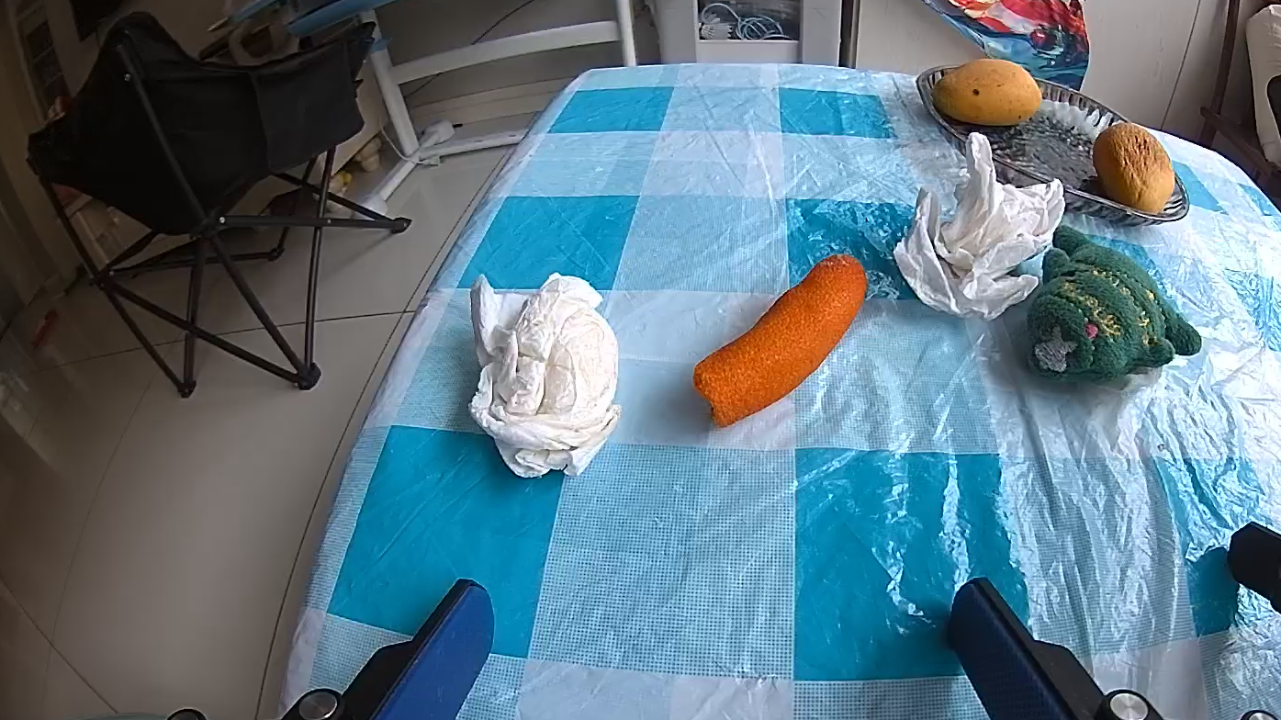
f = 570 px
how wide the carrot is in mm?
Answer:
19 millimeters
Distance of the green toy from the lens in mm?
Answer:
132 millimeters
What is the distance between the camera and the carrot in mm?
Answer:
132 millimeters
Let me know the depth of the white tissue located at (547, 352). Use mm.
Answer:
133 millimeters
